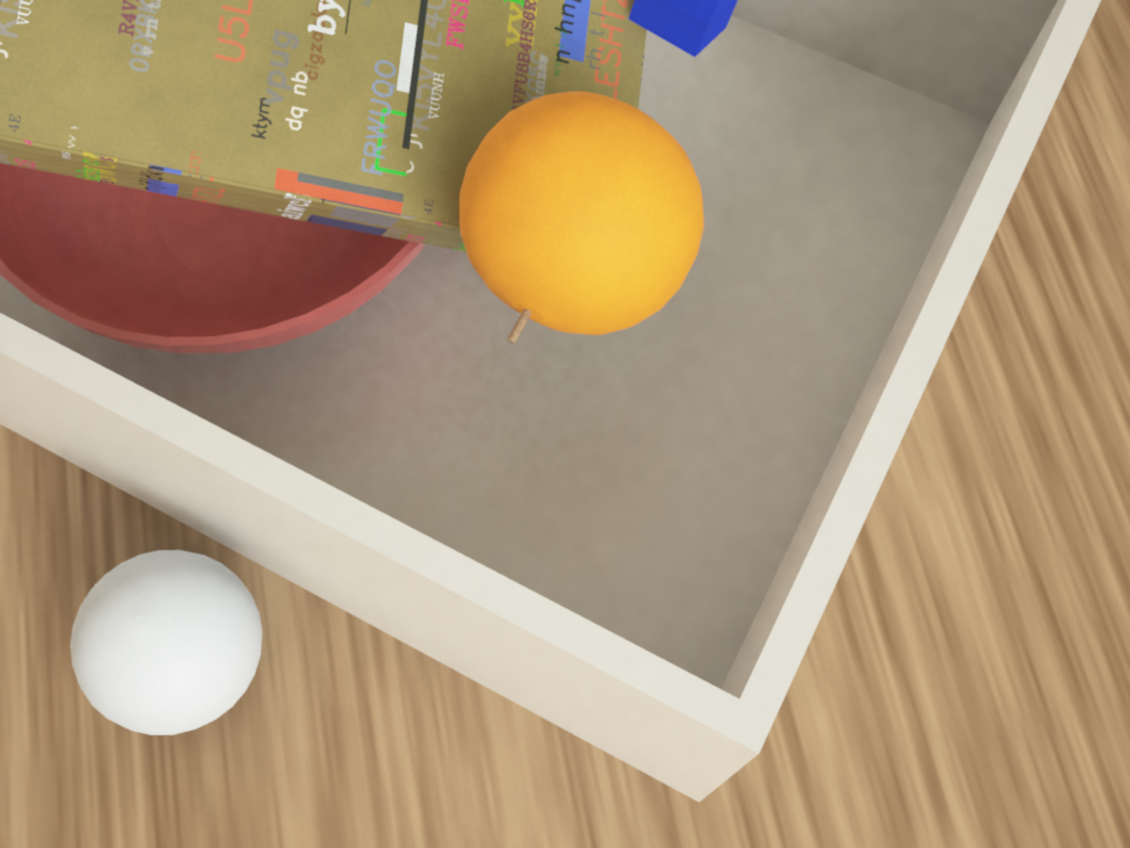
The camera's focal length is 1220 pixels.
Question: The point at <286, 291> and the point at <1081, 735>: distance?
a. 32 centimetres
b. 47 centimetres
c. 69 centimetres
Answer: a

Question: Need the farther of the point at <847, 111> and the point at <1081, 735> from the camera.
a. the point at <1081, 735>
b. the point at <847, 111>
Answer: b

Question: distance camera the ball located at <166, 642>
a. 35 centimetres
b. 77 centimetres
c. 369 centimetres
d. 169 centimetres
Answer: a

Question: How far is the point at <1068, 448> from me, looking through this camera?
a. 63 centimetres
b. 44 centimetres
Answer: b

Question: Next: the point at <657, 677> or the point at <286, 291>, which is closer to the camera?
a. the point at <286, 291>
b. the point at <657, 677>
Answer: b

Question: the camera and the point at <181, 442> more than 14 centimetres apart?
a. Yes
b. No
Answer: a

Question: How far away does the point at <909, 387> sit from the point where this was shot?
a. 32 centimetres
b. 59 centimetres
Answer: a

